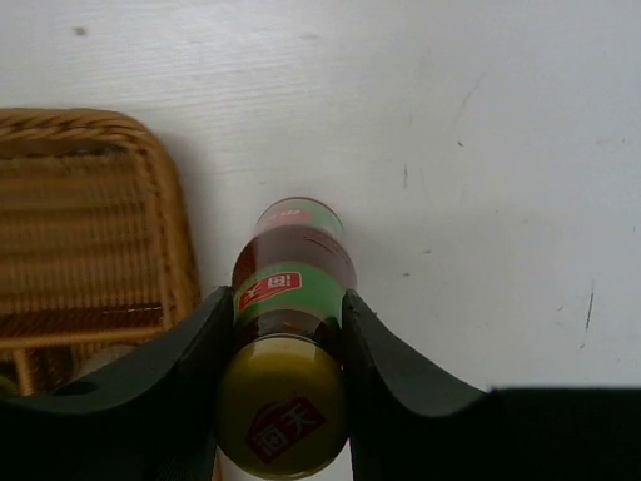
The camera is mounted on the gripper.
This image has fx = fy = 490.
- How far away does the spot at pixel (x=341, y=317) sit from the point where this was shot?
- 13.7 centimetres
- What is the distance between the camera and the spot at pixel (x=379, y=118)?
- 32.9 centimetres
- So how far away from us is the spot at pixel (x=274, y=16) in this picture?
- 31.1 centimetres
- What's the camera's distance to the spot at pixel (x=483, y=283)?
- 35.8 centimetres
